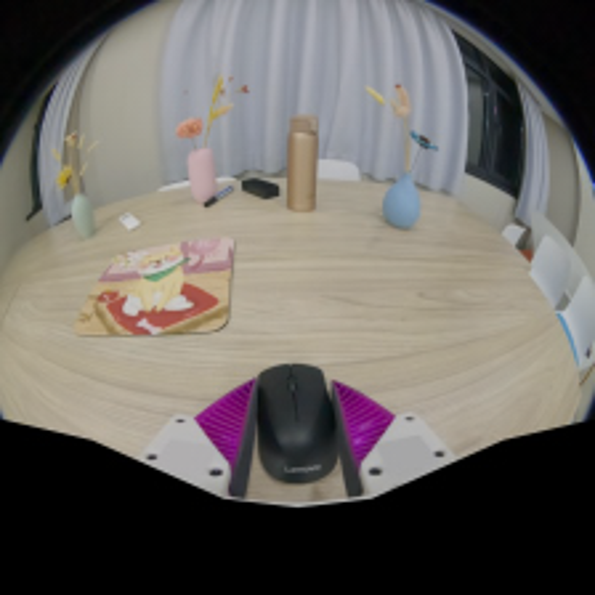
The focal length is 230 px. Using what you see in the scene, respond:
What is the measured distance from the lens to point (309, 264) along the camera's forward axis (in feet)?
1.131

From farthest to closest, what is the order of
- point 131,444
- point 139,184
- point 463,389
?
point 139,184 > point 463,389 > point 131,444

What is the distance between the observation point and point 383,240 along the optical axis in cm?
41.6

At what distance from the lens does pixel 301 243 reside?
1.280 feet

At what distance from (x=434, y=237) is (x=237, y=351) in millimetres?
478

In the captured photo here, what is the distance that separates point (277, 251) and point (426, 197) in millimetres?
689

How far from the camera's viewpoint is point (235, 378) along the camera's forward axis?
0.204 metres

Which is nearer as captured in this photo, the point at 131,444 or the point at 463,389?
the point at 131,444

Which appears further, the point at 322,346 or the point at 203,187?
the point at 203,187

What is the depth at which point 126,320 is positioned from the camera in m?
0.241

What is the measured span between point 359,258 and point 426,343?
17.6 cm

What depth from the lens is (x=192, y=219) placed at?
0.463 metres

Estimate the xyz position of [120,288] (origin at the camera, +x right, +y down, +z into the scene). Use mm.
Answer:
(-277, -13, 285)

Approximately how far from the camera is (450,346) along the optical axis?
0.779 feet

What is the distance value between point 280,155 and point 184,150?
1.613ft

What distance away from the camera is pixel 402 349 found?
235 millimetres

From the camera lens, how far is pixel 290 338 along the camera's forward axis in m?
0.243

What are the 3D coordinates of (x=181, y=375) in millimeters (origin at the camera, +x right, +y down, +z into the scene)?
(-115, 78, 200)

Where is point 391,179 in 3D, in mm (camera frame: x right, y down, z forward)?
(549, -688, 1157)

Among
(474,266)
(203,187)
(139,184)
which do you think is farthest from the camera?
(139,184)

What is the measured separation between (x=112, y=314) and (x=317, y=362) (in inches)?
10.99

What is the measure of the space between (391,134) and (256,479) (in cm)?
131.5
